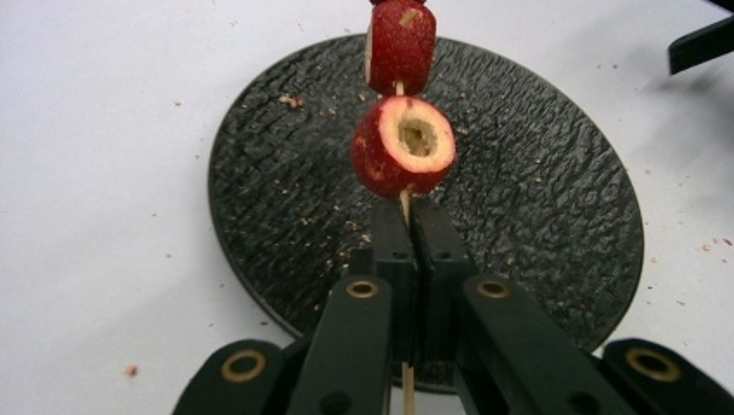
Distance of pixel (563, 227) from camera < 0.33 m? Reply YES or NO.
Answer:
YES
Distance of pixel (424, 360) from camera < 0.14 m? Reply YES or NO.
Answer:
YES
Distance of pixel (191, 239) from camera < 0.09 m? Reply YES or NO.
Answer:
NO
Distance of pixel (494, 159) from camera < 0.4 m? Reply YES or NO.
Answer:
YES
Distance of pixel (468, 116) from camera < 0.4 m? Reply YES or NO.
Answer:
YES
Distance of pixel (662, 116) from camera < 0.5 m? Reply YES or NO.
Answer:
YES
